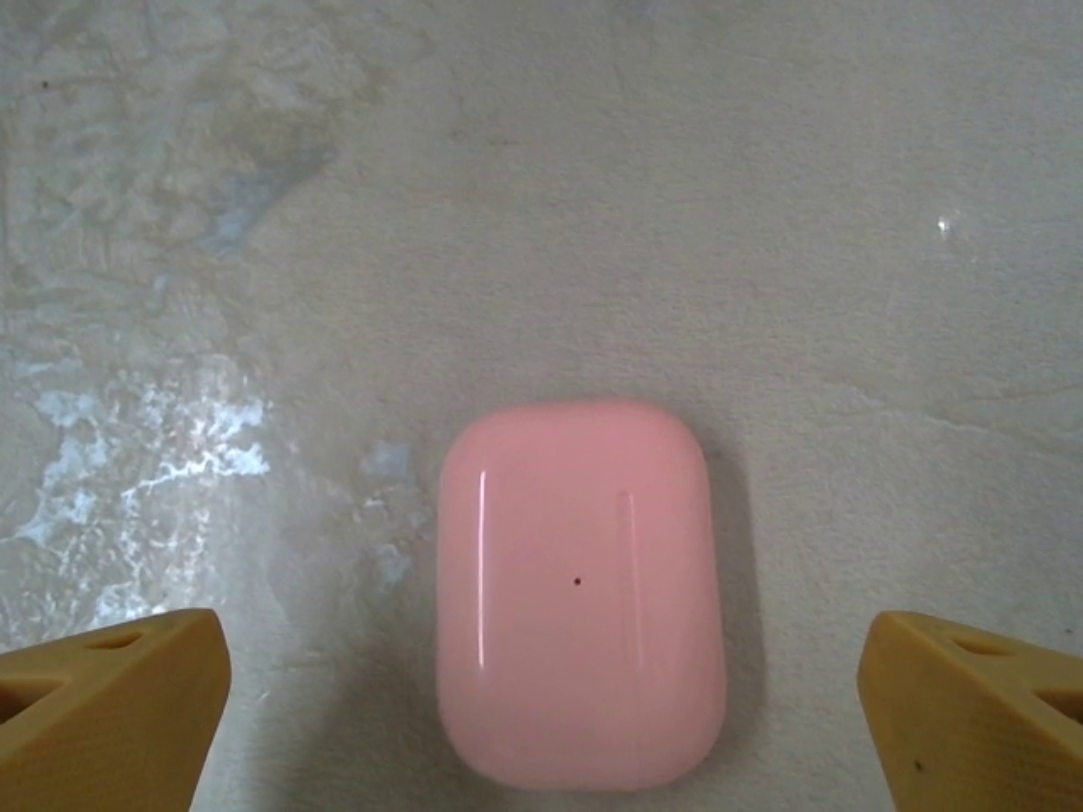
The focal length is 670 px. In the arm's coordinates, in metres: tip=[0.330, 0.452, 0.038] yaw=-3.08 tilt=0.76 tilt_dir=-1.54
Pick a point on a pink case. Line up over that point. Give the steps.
Pink case: pixel (581, 669)
Going straight down, the gripper lands at: (542, 640)
Offset right in the image ~ 0.006 m
Offset up in the image ~ -0.003 m
Image right, in the arm's axes = (cos(yaw), sin(yaw)) = (cos(-3.08), sin(-3.08)) = (-0.998, -0.062)
Image up, in the arm's axes = (-sin(yaw), cos(yaw)) = (0.062, -0.998)
Move = offset right * image right + offset up * image up = 0.006 * (-0.998, -0.062) + (-0.003) * (0.062, -0.998) = (-0.006, 0.003) m
Goal = tip + move = (0.330, 0.452) + (-0.006, 0.003) = (0.324, 0.455) m
Distance to move = sqrt((-0.006)**2 + 0.003**2) = 0.007 m
Lined up before moving (within 0.02 m)? 0.007 < 0.02, so yes
